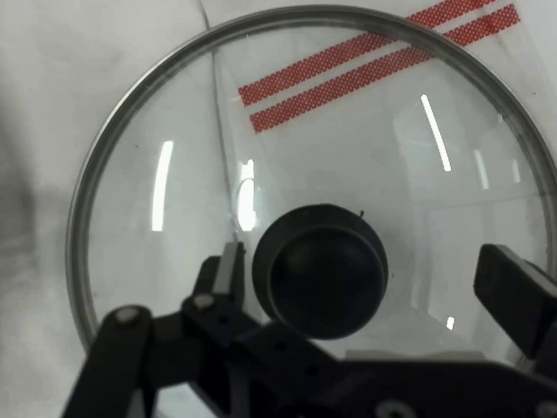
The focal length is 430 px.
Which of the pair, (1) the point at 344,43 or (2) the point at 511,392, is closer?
(2) the point at 511,392

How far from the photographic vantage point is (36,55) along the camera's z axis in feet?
0.715

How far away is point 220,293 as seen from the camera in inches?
4.74

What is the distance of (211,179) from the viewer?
0.221 m

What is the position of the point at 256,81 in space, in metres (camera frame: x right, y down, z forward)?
(-0.011, -0.065, 0.219)

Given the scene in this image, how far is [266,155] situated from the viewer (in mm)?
220

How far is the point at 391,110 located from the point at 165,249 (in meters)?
0.138

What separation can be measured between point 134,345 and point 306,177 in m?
0.142

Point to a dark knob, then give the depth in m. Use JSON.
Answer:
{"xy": [327, 273], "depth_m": 0.171}

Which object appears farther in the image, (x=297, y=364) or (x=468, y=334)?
(x=468, y=334)

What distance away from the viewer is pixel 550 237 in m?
0.220

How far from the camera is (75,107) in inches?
8.62

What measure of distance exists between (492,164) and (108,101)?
0.659ft

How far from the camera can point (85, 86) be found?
219 millimetres

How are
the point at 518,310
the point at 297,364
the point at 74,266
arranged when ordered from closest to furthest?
the point at 297,364
the point at 518,310
the point at 74,266

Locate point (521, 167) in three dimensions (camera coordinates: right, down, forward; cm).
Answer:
(12.6, -2.2, 22.1)

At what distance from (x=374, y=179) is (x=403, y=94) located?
4.6cm

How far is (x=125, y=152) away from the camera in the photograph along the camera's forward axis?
0.220 metres
